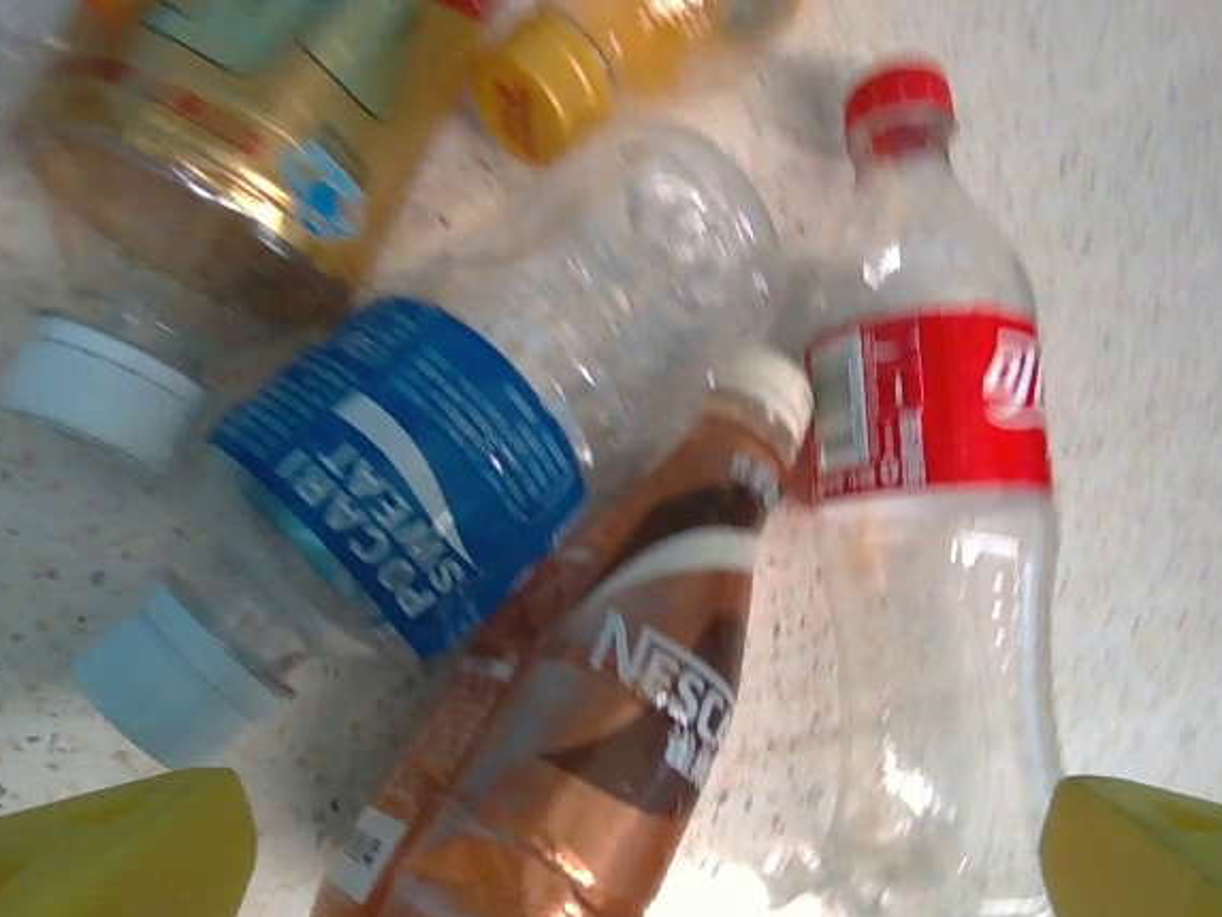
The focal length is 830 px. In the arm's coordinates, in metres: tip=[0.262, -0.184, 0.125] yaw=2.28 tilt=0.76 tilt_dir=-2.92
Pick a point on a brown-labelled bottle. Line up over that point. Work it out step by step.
Brown-labelled bottle: at (591, 747)
Spot straight below the gripper: (503, 758)
Gap right in the picture ≈ 0.016 m
Gap up in the picture ≈ 0.002 m
Picture right, in the arm's axes = (cos(yaw), sin(yaw)) = (cos(2.28), sin(2.28)) = (-0.651, 0.759)
Picture up, in the arm's axes = (-sin(yaw), cos(yaw)) = (-0.759, -0.651)
Move = gap right × picture right + gap up × picture up = 0.016 × (-0.651, 0.759) + 0.002 × (-0.759, -0.651) = (-0.012, 0.011) m
New position = tip + move = (0.262, -0.184) + (-0.012, 0.011) = (0.250, -0.173) m
Distance to move = √((-0.012)² + 0.011²) = 0.016 m
Lined up already (within 0.02 m)? 0.016 < 0.02, so yes
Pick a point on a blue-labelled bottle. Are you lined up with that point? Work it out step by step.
Blue-labelled bottle: at (410, 480)
Spot straight below the gripper: (503, 758)
Gap right in the picture ≈ -0.021 m
Gap up in the picture ≈ 0.047 m
Picture right, in the arm's axes = (cos(yaw), sin(yaw)) = (cos(2.28), sin(2.28)) = (-0.651, 0.759)
Picture up, in the arm's axes = (-sin(yaw), cos(yaw)) = (-0.759, -0.651)
Move = gap right × picture right + gap up × picture up = -0.021 × (-0.651, 0.759) + 0.047 × (-0.759, -0.651) = (-0.022, -0.047) m
New position = tip + move = (0.262, -0.184) + (-0.022, -0.047) = (0.240, -0.231) m
Distance to move = √((-0.022)² + (-0.047)²) = 0.052 m
Lined up (within 0.02 m)? 0.052 ≥ 0.02, so no
